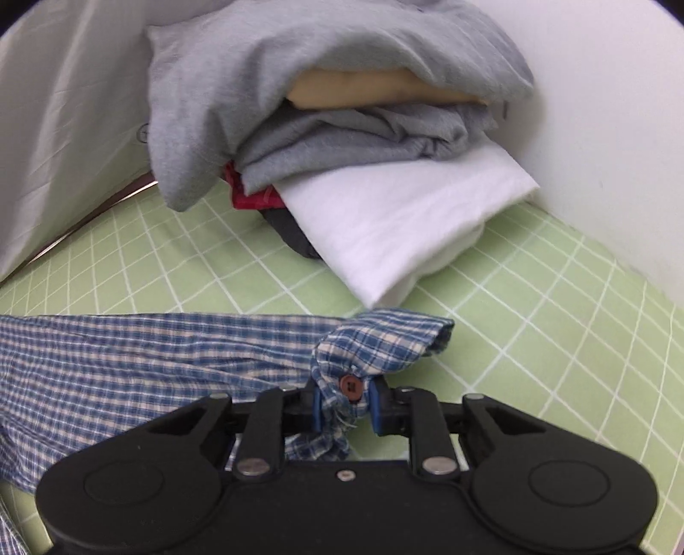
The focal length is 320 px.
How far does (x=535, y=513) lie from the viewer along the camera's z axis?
3.7cm

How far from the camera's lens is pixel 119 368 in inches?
6.97

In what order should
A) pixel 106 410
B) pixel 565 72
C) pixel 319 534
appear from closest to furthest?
pixel 319 534 → pixel 106 410 → pixel 565 72

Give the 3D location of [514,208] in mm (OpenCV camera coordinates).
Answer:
(181, -96, 311)

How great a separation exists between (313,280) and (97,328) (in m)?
0.185

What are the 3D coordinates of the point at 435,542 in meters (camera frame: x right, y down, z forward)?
(0.013, 0.038, 0.037)

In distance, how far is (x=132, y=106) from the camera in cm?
25.1

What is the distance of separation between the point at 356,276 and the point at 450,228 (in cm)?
7.1

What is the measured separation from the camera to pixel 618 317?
20.3 centimetres

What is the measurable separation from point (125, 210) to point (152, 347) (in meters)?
0.259

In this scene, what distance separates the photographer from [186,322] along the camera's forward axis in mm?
198

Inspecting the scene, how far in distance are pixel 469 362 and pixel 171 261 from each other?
0.263 metres

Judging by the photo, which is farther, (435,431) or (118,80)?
(118,80)

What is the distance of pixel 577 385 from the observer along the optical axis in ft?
0.553

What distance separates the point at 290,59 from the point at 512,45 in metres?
0.212

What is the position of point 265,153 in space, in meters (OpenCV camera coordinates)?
(-0.059, -0.098, 0.199)

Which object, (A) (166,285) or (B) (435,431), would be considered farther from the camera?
(A) (166,285)

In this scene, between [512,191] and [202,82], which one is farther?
[512,191]

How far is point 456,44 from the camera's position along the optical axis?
0.584ft

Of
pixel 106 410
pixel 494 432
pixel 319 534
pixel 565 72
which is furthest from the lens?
pixel 565 72

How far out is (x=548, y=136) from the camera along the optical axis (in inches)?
10.00

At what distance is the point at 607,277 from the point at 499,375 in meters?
0.180

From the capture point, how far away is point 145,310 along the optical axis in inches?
8.90
